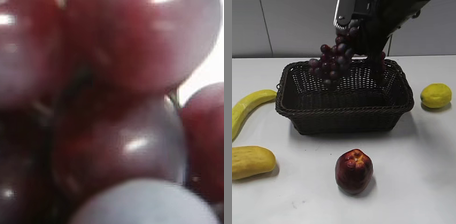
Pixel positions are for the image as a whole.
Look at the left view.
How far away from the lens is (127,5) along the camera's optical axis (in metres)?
0.08

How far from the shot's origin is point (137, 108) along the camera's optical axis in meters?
0.09

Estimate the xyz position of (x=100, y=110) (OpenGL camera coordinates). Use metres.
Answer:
(-0.002, 0.000, -0.089)

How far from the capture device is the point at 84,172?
0.289ft

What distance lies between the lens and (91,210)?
78 millimetres

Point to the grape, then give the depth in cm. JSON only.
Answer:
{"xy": [84, 135], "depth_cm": 8.8}

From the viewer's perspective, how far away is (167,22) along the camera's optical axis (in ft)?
0.26

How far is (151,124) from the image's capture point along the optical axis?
0.291 feet

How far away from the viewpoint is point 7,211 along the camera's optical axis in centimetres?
9.5

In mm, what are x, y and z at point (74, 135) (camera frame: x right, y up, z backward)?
(-6, -4, -89)

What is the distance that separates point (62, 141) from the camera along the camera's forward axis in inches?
3.57
